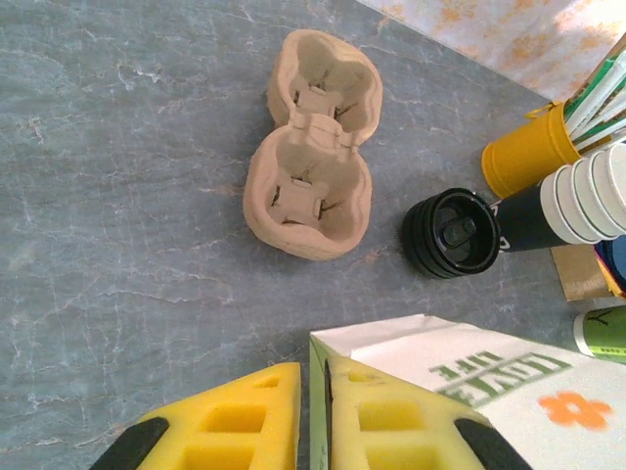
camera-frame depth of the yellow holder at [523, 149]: Looking through the camera, the yellow holder at [523, 149] is about 47.1 centimetres away.
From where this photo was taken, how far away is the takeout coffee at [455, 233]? The distance from the camera to the takeout coffee at [455, 233] is 40.2 centimetres.
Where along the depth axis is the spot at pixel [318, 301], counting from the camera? The spot at pixel [318, 301] has a depth from the camera of 37.2 centimetres.
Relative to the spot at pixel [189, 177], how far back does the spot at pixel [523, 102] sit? Relative to the camera, the spot at pixel [523, 102] is deeper than the spot at pixel [189, 177] by 26.3 centimetres.
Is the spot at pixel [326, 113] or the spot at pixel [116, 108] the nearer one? From the camera's viewpoint, the closer of the spot at pixel [326, 113] and the spot at pixel [116, 108] is the spot at pixel [116, 108].
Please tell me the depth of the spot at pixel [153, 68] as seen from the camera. The spot at pixel [153, 68] is at a depth of 35.9 centimetres.
